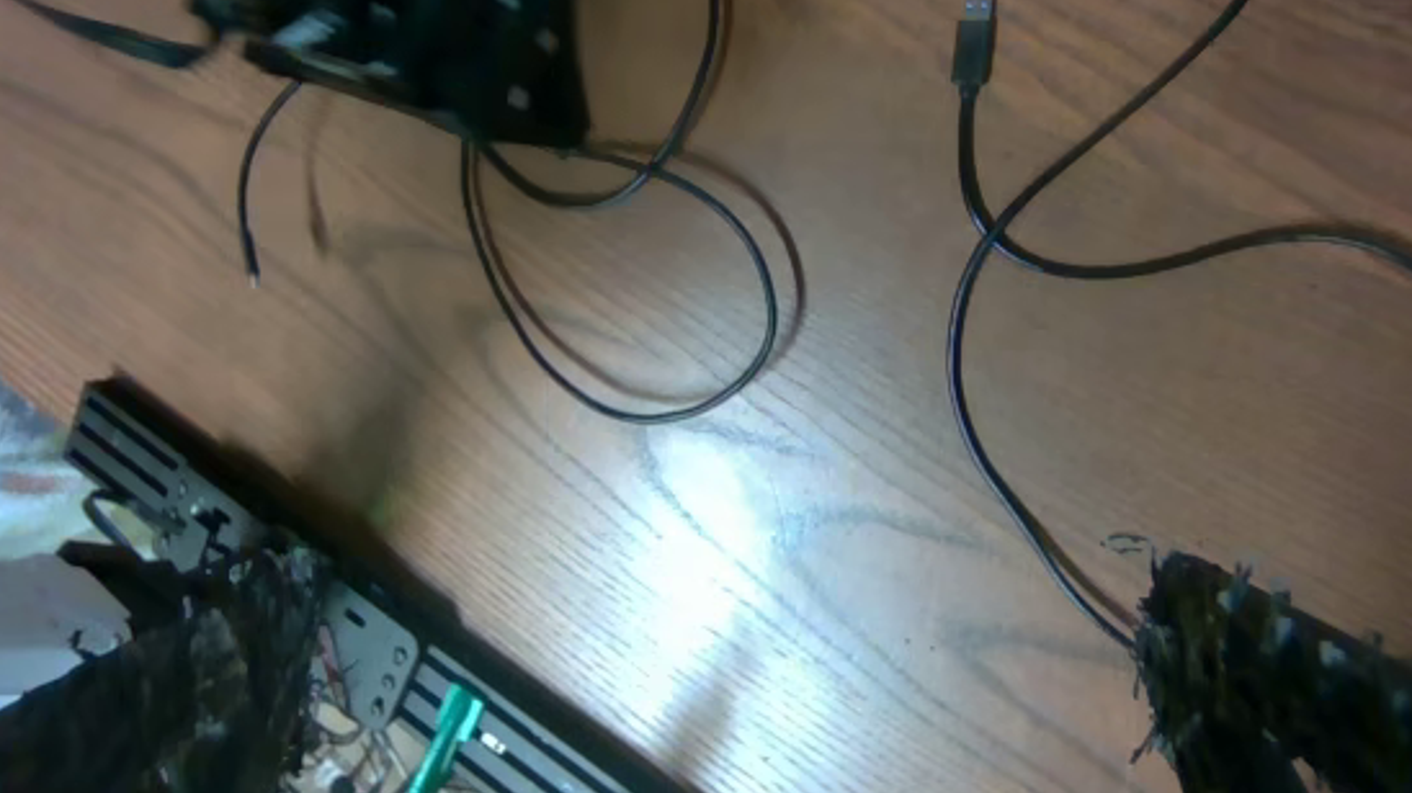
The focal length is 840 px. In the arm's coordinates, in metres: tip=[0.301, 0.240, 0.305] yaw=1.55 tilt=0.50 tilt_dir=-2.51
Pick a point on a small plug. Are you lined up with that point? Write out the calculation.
Small plug: at (975, 34)
Going straight down, the gripper lands at: (922, 390)
Gap right in the image ≈ 0.022 m
Gap up in the image ≈ 0.160 m
Image right, in the arm's axes = (cos(yaw), sin(yaw)) = (cos(1.55), sin(1.55)) = (0.021, 1.000)
Image up, in the arm's axes = (-sin(yaw), cos(yaw)) = (-1.000, 0.021)
Move = gap right × image right + gap up × image up = 0.022 × (0.021, 1.000) + 0.160 × (-1.000, 0.021) = (-0.160, 0.025) m
Target = tip + move = (0.301, 0.240) + (-0.160, 0.025) = (0.141, 0.265) m
Distance to move = √((-0.160)² + 0.025²) = 0.162 m
Lined up (within 0.02 m)? 0.162 ≥ 0.02, so no
